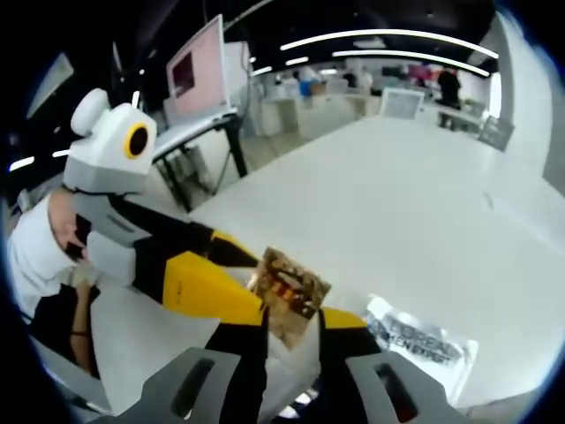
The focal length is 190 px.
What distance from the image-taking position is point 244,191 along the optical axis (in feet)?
1.044

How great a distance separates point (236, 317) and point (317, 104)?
2.589m

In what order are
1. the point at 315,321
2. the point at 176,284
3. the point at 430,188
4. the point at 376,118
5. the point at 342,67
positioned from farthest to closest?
1. the point at 342,67
2. the point at 376,118
3. the point at 430,188
4. the point at 315,321
5. the point at 176,284

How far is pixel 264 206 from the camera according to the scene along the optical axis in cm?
27.2

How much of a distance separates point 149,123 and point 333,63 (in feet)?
14.843

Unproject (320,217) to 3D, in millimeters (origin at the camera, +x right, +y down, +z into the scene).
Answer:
(32, -3, 232)

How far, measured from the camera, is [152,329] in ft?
0.441

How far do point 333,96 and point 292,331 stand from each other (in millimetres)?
2511

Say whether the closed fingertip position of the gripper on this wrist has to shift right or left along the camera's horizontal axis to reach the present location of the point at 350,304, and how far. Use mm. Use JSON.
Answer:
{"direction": "right", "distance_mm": 36}

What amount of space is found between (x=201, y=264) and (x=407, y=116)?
5.893ft

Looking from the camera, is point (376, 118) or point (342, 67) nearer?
point (376, 118)

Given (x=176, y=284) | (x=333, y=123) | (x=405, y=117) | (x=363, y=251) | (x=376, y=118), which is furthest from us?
(x=333, y=123)

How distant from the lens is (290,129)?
2.980 meters

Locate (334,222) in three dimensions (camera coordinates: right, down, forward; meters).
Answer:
(0.048, 0.002, 0.222)

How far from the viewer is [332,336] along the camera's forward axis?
0.070 m

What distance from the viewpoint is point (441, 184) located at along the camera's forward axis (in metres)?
0.249

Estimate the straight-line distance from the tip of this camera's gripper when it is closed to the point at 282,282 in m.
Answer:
0.023

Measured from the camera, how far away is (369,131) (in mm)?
513

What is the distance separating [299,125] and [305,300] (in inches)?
107.74

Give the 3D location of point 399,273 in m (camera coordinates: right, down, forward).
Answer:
(0.099, 0.050, 0.152)

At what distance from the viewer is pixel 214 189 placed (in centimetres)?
158.4

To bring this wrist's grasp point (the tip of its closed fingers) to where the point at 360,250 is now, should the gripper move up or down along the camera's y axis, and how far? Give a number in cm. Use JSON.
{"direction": "up", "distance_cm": 2.5}

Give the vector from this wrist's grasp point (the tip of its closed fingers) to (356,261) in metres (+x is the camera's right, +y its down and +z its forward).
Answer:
(0.049, -0.015, 0.046)

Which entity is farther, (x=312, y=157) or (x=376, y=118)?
(x=376, y=118)

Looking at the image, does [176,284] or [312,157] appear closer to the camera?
[176,284]

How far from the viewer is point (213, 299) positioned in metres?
0.075

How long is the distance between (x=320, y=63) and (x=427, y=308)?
4.619 metres
